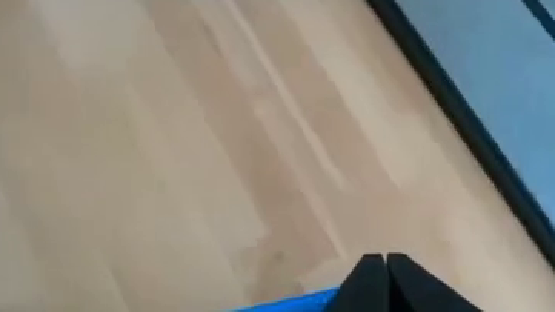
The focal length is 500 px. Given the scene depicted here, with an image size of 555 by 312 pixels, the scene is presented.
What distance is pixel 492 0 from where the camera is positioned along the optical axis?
2.03m

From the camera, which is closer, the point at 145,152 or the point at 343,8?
the point at 145,152

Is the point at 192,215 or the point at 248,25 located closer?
the point at 192,215

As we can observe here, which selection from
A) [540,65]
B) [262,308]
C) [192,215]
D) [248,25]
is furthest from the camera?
[540,65]

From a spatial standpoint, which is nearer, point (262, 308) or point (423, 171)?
point (262, 308)

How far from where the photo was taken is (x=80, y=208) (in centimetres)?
45.6

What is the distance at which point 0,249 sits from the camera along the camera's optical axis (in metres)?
0.43

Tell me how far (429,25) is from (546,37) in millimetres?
537

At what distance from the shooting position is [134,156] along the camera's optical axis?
0.48 meters

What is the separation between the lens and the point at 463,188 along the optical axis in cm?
52.5

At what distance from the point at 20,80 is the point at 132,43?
0.360ft

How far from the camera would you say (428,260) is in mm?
484

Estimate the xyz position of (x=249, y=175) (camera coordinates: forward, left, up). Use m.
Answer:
(0.492, 0.025, -0.020)

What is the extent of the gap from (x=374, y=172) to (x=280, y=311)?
0.630 feet

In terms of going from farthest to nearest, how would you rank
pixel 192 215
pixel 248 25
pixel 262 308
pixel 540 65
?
1. pixel 540 65
2. pixel 248 25
3. pixel 192 215
4. pixel 262 308

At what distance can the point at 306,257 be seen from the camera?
0.47 meters

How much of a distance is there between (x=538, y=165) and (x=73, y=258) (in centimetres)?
171.2

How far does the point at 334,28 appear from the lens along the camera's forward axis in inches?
22.94

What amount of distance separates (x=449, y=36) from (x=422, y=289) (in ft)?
6.55

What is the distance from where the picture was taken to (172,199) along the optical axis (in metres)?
0.47

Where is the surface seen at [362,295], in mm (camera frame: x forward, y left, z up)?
(81, -14, -24)

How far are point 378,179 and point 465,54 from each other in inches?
61.30

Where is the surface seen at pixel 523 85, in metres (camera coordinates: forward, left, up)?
(1.868, -0.960, 0.277)
